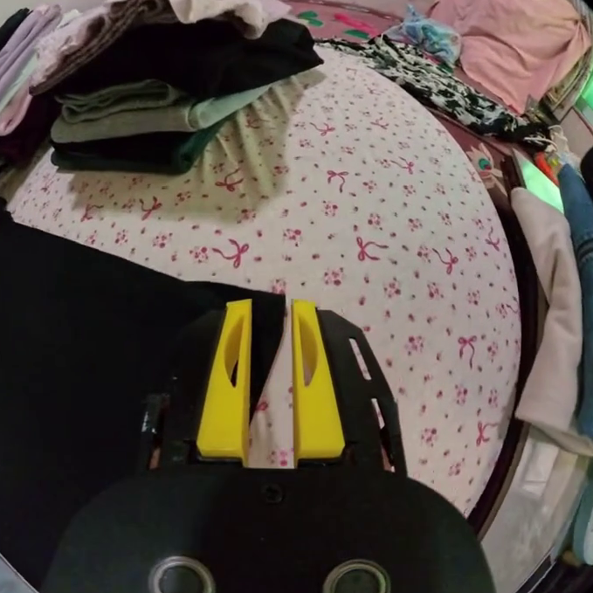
Estimate how far the spot at pixel column 224, row 189 lies from the spot at pixel column 127, row 162 in the physical scene. Use centimeters. Round it. Digits only.
12
Which is closer to the camera if you compare the spot at pixel column 89, row 379 and the spot at pixel column 97, row 202?
spot at pixel column 89, row 379
How far from the camera would you say the spot at pixel column 109, row 405 is (centimeters)? Round it. Digits only.
15
how far is it the spot at pixel column 89, row 379 to the spot at pixel column 330, row 148
Use centimeters. Round it. Digits only.
33
Please estimate how far the spot at pixel column 97, row 202 lies from the spot at pixel column 251, row 256. Use centimeters. Round it. Digits only.
20
